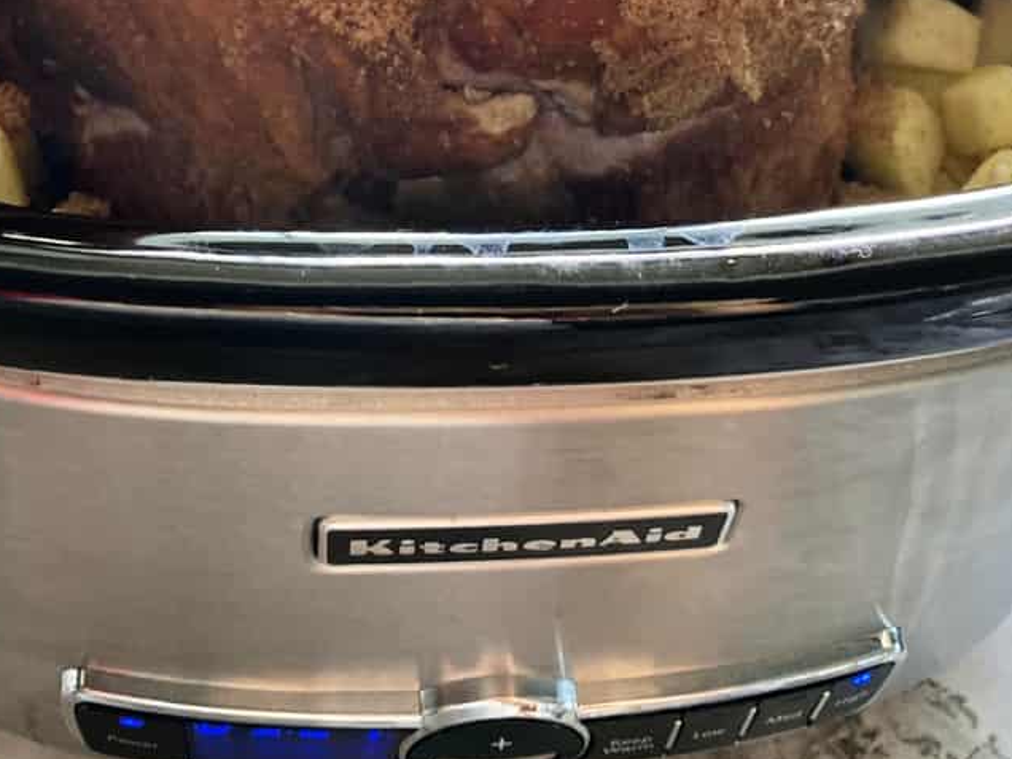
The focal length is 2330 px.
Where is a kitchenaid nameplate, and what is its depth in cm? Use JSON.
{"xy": [516, 537], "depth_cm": 44.7}
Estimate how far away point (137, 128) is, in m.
0.532
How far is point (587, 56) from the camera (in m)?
0.486
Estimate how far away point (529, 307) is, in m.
0.397
